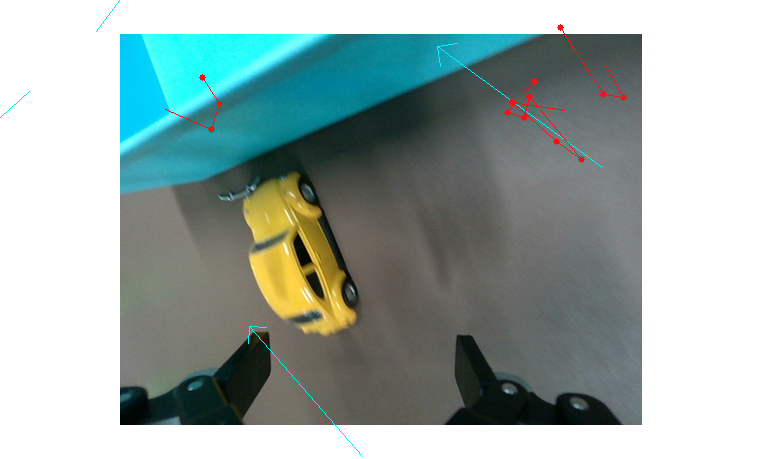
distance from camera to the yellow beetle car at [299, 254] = 0.187 m
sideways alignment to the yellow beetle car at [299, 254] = 0.039 m to the left
